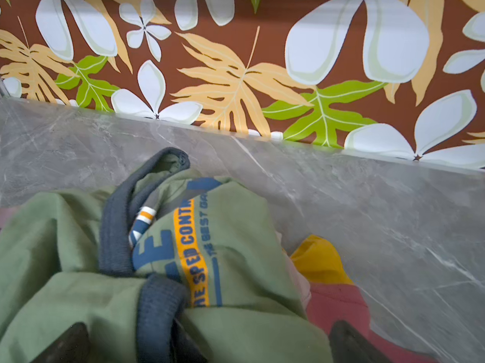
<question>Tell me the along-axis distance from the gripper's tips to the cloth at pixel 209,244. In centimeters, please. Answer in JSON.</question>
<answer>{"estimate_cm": 4.9}</answer>
